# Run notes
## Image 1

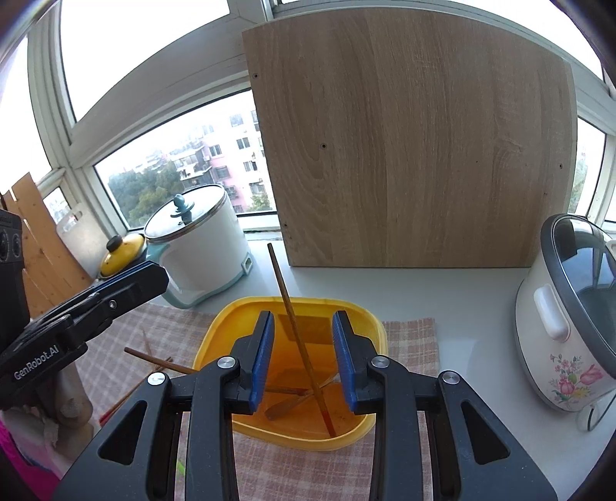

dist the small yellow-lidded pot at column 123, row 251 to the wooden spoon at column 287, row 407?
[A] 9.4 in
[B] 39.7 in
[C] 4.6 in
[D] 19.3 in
D

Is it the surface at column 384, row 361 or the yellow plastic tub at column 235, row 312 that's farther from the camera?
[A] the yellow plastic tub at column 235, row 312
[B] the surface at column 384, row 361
A

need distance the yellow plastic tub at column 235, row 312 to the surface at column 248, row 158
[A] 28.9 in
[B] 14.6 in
B

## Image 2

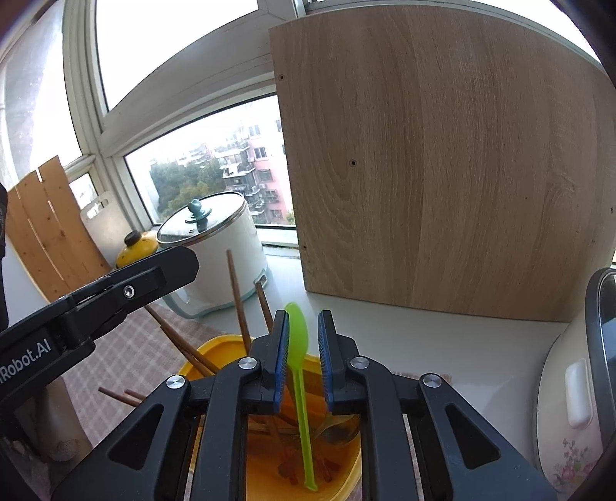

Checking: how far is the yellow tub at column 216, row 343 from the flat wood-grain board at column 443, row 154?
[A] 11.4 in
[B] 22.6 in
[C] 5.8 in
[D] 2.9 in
A

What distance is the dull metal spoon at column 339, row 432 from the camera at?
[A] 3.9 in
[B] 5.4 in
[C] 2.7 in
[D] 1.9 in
B

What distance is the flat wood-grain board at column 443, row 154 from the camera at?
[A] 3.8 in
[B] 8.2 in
B

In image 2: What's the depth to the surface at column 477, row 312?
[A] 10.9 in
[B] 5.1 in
A

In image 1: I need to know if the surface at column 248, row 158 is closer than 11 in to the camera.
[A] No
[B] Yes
A

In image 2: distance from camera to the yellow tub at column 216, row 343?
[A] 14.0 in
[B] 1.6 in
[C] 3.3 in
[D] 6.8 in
D

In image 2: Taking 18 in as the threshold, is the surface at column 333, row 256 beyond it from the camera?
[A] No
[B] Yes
A

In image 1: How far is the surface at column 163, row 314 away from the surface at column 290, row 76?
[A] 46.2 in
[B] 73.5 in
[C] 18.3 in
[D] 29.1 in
C

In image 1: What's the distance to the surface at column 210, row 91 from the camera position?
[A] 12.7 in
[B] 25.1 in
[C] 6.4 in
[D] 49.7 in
A

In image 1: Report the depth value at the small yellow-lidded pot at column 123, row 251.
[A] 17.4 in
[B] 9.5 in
A

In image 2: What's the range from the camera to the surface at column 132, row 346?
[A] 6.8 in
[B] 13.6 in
B

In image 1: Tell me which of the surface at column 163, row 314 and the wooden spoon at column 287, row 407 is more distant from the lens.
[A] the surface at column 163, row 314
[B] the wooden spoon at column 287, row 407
A

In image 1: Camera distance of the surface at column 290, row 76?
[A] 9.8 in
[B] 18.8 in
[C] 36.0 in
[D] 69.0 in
A

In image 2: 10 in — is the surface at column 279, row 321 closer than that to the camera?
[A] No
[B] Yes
B

